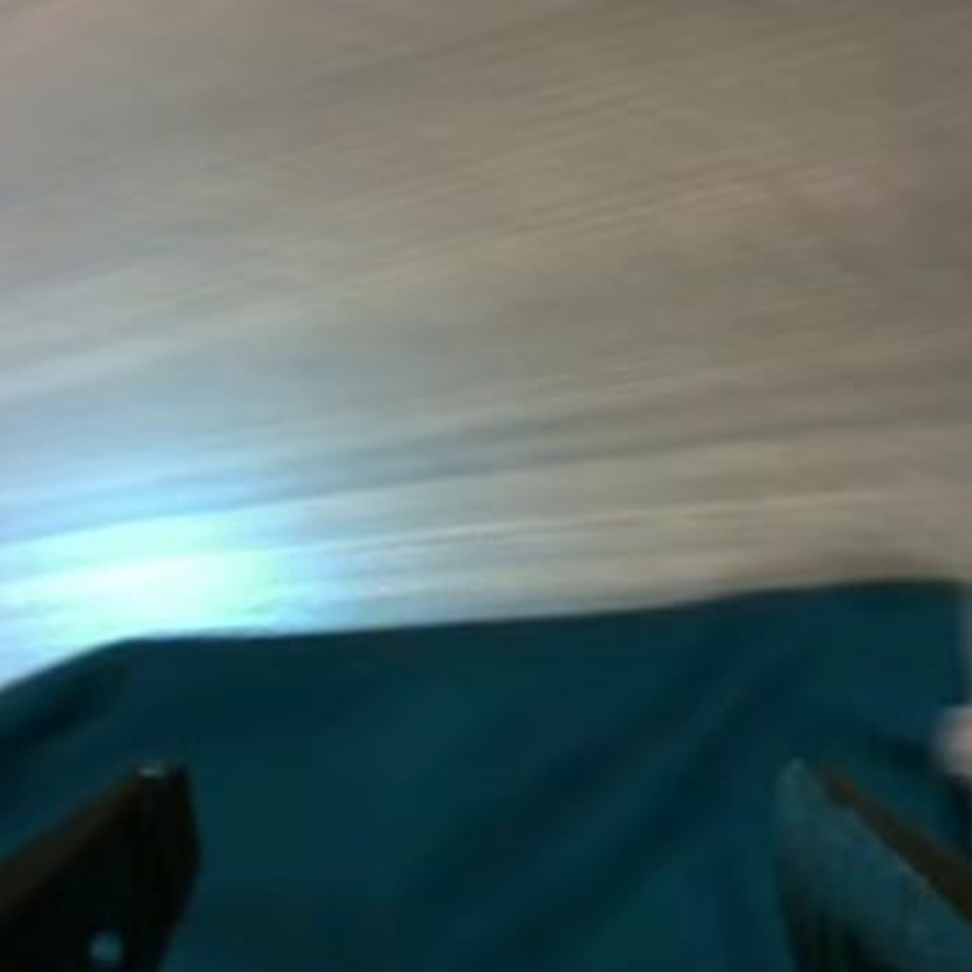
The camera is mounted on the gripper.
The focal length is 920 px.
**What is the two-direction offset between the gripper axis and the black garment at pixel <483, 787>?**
Left 0.1cm; down 9.0cm.

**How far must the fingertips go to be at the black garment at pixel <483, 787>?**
13.3cm.

